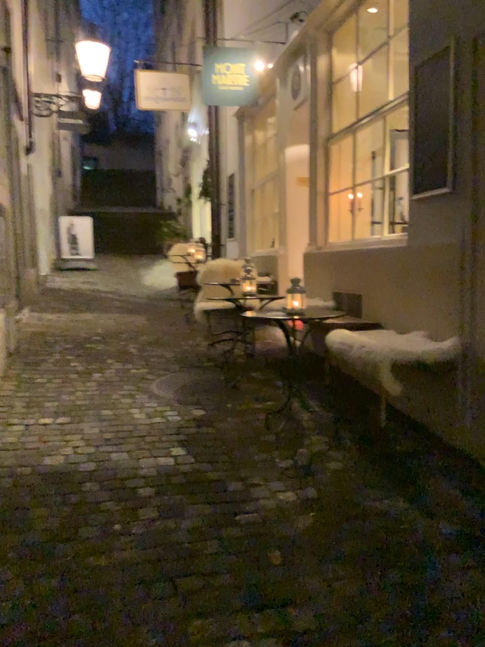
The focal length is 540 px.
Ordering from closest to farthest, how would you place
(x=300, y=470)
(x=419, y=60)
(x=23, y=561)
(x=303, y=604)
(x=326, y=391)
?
(x=303, y=604), (x=23, y=561), (x=300, y=470), (x=419, y=60), (x=326, y=391)

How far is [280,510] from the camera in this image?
2436 millimetres

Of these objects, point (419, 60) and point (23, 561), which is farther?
point (419, 60)

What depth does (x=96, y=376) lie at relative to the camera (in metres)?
4.24

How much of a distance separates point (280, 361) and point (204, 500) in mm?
2358

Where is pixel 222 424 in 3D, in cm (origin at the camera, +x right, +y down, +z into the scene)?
(-12, 69, 342)

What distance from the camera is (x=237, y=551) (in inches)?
83.9

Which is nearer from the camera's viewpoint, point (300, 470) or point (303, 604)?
point (303, 604)

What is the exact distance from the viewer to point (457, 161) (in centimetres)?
287

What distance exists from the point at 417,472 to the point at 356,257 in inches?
74.7

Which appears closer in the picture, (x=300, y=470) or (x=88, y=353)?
(x=300, y=470)

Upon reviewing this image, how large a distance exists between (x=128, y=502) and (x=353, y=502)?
102 cm

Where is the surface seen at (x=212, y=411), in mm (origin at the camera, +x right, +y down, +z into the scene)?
(-197, 644, 3631)

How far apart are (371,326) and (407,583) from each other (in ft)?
7.34

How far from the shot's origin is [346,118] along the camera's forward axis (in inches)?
184

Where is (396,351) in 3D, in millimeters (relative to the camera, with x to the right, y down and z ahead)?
(854, 192, 2963)

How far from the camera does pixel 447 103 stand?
2.91m

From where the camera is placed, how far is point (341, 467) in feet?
9.22

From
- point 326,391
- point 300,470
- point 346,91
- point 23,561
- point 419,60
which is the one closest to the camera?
point 23,561

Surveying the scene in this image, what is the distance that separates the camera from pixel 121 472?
2.70 metres

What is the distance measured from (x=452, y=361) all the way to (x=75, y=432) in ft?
7.12

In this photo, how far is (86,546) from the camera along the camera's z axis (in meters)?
2.09

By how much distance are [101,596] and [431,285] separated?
7.72 ft
